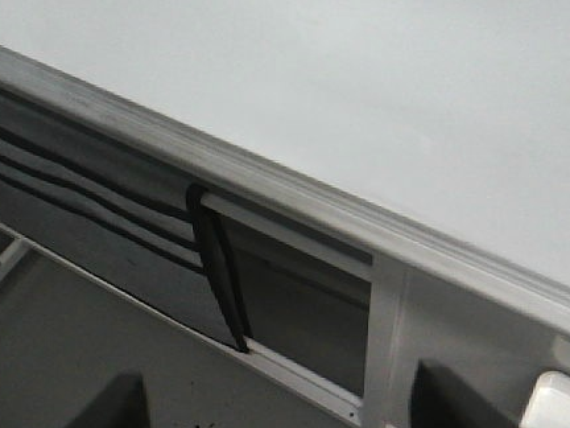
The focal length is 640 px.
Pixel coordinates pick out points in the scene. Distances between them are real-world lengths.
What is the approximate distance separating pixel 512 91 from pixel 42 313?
1125 millimetres

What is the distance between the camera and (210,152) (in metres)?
0.321

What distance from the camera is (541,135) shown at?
0.247 meters

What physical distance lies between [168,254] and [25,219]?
24.8cm

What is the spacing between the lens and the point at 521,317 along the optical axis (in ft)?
0.894

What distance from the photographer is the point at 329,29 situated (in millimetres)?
275

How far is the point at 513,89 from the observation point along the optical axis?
0.247 metres

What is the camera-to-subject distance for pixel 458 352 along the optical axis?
419 millimetres

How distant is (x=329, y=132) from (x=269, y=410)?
0.866 meters

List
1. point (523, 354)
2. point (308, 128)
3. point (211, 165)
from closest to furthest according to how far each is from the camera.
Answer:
point (308, 128)
point (211, 165)
point (523, 354)

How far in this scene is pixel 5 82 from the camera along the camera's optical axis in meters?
0.376

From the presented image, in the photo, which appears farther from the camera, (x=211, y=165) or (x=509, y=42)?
(x=211, y=165)

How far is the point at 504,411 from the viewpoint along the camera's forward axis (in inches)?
18.05

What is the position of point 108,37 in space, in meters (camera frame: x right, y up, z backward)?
(-0.089, 0.089, -0.332)

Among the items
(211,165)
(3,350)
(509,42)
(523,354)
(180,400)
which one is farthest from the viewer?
(3,350)

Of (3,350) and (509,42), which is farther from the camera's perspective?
(3,350)

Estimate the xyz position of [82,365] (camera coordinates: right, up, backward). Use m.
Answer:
(-0.362, -0.270, -1.149)

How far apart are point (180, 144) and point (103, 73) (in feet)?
0.192

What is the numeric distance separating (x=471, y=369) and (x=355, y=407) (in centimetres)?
23.9

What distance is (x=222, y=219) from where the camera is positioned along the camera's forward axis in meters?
0.477

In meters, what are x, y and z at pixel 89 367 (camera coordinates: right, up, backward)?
(-0.349, -0.274, -1.145)

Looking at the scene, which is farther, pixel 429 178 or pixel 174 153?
pixel 174 153

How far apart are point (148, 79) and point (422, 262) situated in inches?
6.42
